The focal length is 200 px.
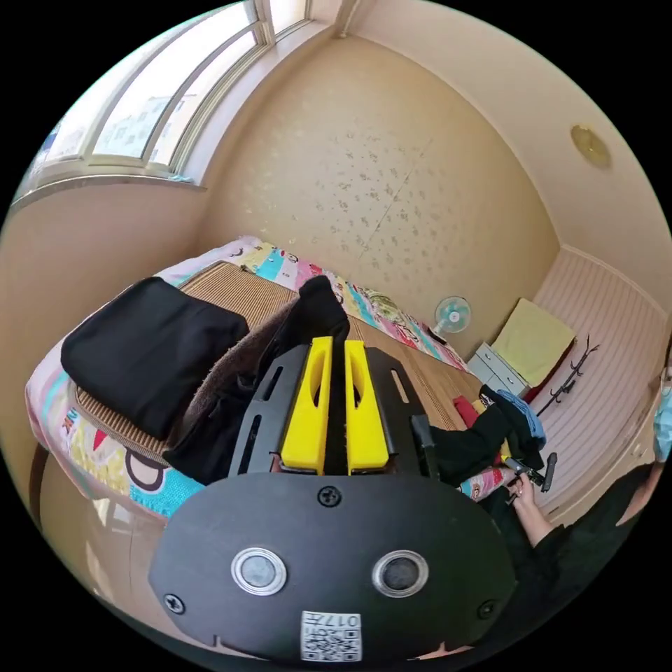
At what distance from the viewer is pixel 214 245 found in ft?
4.531

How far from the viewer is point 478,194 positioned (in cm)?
129.8

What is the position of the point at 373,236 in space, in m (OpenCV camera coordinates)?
(0.295, -0.906, 1.544)

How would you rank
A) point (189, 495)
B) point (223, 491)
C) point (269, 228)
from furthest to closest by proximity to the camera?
point (269, 228), point (189, 495), point (223, 491)

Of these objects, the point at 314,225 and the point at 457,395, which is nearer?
the point at 457,395

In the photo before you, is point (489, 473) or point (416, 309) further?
point (416, 309)

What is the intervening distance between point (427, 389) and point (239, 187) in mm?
1908

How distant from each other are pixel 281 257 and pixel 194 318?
113.7 centimetres

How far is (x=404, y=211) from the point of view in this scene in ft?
4.666

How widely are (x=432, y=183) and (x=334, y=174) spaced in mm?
856

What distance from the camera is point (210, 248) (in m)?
1.381

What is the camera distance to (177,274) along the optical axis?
571mm

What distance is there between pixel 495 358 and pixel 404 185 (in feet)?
7.170

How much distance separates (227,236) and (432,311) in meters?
2.120

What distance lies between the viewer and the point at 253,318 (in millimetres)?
622

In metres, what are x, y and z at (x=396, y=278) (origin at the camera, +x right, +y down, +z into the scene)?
(0.545, -0.606, 1.776)

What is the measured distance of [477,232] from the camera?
1525 millimetres

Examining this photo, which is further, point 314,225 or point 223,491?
point 314,225

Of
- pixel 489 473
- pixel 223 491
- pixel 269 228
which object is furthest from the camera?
pixel 269 228

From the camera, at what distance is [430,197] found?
134.9 cm

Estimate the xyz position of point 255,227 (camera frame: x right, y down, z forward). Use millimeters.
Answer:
(-683, -943, 1374)

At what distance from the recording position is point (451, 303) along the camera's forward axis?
5.652 feet

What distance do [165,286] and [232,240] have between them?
1348 mm
